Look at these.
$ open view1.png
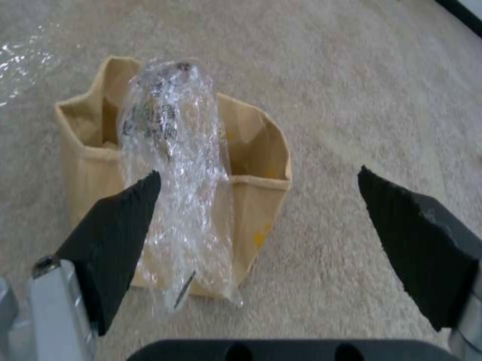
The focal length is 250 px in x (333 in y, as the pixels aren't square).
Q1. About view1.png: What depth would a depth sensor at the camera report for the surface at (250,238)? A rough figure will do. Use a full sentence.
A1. Along the camera's viewing axis, the surface at (250,238) is 20 cm out.

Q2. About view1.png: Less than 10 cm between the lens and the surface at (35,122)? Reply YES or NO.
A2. NO

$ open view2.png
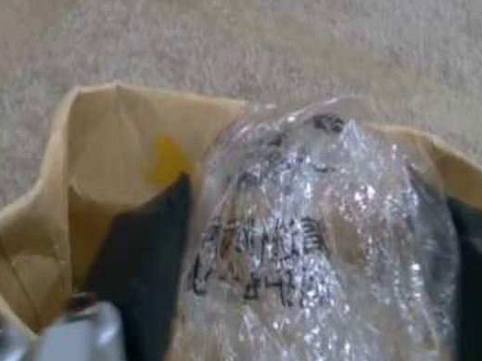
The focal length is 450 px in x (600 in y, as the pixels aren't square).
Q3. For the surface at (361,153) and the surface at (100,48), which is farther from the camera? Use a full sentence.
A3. Between the surface at (361,153) and the surface at (100,48), the one lying at greater depth is the surface at (100,48).

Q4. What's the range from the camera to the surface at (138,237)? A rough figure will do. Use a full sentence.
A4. Relative to the camera, the surface at (138,237) sits at a depth of 9 cm.

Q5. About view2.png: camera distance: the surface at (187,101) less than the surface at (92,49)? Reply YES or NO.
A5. YES

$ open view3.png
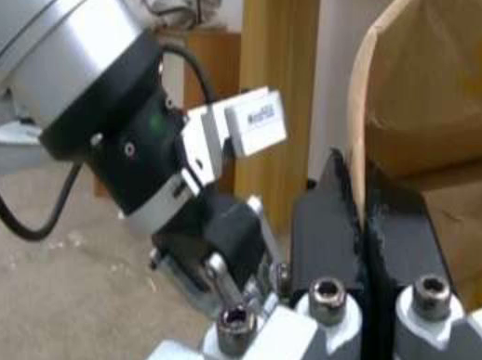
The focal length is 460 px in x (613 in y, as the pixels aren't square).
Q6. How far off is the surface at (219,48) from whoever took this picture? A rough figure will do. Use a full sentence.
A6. Along the camera's viewing axis, the surface at (219,48) is 138 cm out.

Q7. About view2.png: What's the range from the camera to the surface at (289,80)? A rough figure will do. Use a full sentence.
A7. The range from the camera to the surface at (289,80) is 29 cm.

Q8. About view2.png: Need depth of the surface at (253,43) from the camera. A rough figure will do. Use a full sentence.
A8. The surface at (253,43) appears at a camera distance of 31 cm.

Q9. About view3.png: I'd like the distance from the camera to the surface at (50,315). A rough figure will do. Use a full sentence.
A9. The distance from the camera to the surface at (50,315) comes out to 102 cm.

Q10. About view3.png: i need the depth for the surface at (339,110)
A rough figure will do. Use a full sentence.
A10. The distance from the camera to the surface at (339,110) is 157 cm.

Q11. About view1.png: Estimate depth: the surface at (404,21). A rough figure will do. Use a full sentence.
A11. The distance from the camera to the surface at (404,21) is 86 cm.

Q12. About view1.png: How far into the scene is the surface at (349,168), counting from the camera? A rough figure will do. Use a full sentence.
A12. The distance from the camera to the surface at (349,168) comes out to 35 cm.

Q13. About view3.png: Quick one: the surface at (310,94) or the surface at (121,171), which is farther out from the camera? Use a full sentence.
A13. In terms of distance to the camera, between the surface at (121,171) and the surface at (310,94) the larger belongs to the surface at (310,94).

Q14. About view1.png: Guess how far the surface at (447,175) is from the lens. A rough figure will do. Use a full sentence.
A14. From the lens, the surface at (447,175) is about 46 cm away.

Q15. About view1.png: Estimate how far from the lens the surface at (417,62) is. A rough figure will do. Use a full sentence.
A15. The surface at (417,62) is at a depth of 70 cm.

